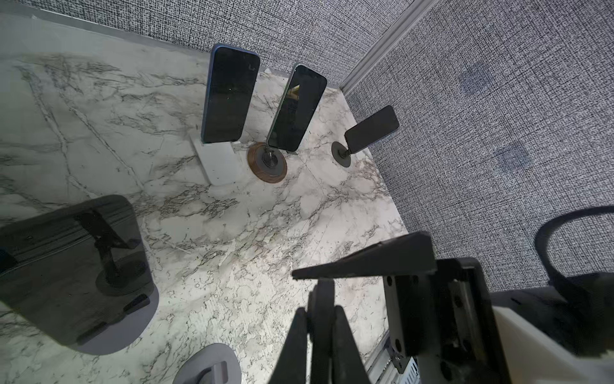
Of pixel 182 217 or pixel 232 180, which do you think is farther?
pixel 232 180

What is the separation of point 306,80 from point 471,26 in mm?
581

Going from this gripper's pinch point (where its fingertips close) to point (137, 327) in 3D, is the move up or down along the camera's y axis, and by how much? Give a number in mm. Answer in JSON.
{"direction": "down", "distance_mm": 97}

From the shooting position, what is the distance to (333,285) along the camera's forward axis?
90 millimetres

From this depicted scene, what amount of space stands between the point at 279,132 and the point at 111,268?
0.978 ft

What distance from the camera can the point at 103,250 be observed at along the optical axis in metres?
0.156

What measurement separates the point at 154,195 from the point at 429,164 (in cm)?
77.2

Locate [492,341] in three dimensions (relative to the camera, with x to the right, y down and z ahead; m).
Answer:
(0.087, 0.067, 0.106)

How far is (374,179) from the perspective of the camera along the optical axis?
2.456ft

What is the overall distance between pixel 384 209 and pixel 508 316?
625 millimetres

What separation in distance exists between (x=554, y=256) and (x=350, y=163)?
1.962 ft

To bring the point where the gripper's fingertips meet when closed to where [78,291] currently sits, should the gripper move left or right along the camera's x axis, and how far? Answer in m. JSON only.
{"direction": "left", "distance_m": 0.178}

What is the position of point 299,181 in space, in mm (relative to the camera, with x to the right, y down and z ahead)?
(-40, -33, 521)

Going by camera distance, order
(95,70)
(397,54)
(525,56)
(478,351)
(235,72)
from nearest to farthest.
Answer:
(478,351) → (235,72) → (95,70) → (525,56) → (397,54)

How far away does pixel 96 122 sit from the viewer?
310mm

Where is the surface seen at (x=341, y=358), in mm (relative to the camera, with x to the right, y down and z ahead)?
(7, 44, 62)

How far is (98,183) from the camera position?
28.8 cm

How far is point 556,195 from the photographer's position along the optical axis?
55.6cm

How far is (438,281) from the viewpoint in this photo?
137mm

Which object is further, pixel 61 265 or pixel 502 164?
pixel 502 164

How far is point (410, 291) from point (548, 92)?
2.316ft

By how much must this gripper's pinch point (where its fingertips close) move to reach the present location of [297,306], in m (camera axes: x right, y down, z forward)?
(-0.034, 0.140, 0.306)

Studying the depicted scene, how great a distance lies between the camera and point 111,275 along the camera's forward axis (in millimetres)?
175

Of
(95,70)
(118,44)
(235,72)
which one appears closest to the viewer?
(235,72)

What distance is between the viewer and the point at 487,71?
0.601m

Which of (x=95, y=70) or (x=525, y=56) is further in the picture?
(x=525, y=56)

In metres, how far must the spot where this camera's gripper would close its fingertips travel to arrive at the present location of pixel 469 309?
0.084
